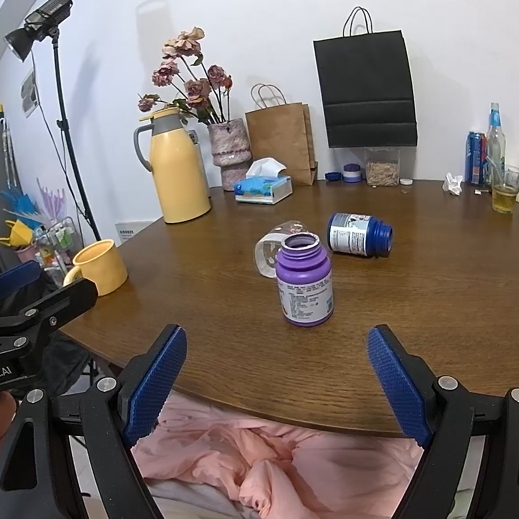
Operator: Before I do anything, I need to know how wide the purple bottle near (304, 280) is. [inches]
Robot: 2.3 in
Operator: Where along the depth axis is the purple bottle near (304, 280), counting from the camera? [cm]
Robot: 28.7 cm
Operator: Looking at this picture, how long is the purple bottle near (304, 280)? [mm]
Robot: 108 mm
